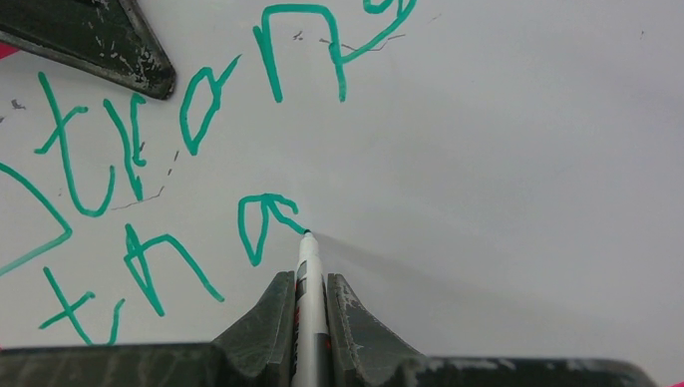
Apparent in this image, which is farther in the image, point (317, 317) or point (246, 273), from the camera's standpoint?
point (246, 273)

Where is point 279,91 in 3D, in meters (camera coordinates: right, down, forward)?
(-0.024, -0.038, 0.164)

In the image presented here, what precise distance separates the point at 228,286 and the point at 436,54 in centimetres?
12.7

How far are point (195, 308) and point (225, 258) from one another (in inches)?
1.10

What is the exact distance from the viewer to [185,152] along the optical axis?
0.546 feet

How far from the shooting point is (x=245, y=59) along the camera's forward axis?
15.9cm

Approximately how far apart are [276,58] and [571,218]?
0.14 meters

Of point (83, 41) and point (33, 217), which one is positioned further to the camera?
point (33, 217)

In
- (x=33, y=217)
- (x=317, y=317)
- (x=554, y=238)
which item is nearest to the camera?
(x=317, y=317)

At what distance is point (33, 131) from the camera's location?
156mm

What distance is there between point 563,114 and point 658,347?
0.14m

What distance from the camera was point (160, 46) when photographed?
0.15 m

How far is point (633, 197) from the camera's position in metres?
0.20

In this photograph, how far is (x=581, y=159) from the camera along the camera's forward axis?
187 millimetres

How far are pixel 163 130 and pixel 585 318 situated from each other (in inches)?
8.33

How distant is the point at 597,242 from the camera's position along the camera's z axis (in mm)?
200

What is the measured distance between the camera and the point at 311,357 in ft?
0.31

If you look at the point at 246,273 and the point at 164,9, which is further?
the point at 246,273

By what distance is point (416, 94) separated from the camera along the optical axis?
0.17 metres

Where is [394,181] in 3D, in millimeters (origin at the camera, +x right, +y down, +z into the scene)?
(21, -5, 180)

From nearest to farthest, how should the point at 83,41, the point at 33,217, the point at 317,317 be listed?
the point at 317,317, the point at 83,41, the point at 33,217

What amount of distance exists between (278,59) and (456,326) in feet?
0.47

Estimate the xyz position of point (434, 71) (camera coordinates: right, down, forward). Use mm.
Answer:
(35, -46, 168)
